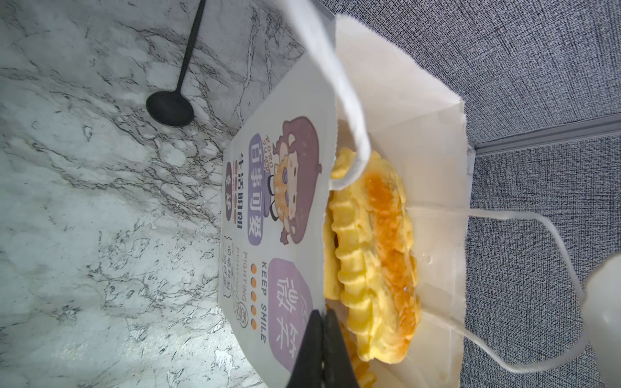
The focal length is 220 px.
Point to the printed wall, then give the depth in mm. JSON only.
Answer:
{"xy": [279, 235], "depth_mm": 122}

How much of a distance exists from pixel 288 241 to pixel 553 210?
82.3 centimetres

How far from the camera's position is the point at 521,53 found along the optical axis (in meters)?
0.454

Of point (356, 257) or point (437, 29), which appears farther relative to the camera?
point (437, 29)

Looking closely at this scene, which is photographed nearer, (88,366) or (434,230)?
(434,230)

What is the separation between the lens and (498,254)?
662mm

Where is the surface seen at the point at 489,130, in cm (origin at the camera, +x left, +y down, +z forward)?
(-54.7, -20.2, 68.7)

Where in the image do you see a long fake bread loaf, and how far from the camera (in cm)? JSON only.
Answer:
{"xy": [379, 255], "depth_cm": 13.6}

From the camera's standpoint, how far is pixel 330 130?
84 mm

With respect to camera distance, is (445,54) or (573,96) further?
(573,96)

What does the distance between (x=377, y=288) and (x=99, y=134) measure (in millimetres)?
323

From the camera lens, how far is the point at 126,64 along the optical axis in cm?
25.3

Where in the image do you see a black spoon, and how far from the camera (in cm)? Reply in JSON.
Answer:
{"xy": [171, 107], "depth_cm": 27.1}

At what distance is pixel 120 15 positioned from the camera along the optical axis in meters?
0.251

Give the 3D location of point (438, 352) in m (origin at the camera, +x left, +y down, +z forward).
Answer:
(-0.079, 0.095, 0.142)

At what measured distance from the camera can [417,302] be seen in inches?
5.92

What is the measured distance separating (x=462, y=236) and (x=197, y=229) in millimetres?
299

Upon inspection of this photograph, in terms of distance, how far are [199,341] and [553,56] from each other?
80.6 cm

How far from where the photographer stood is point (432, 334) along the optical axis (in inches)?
5.75

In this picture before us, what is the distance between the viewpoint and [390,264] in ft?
0.452
